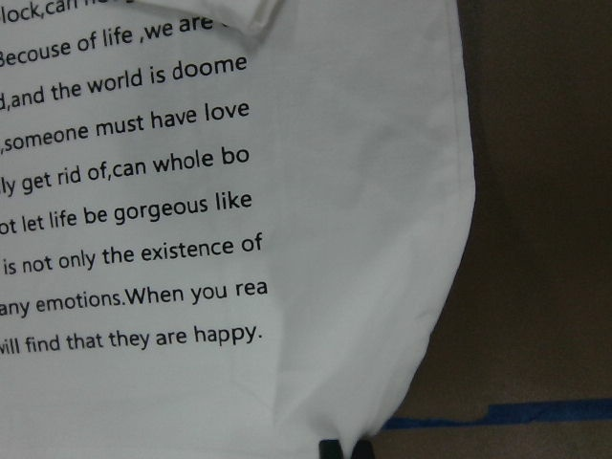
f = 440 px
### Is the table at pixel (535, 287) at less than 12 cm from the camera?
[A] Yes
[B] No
B

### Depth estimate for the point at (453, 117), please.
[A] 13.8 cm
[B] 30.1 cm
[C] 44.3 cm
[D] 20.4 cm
D

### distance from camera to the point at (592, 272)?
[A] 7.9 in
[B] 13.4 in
A

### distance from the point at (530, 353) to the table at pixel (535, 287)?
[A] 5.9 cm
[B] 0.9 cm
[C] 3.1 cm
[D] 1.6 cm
C

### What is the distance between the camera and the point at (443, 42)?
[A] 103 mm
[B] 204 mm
B

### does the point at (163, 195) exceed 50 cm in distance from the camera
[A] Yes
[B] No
B

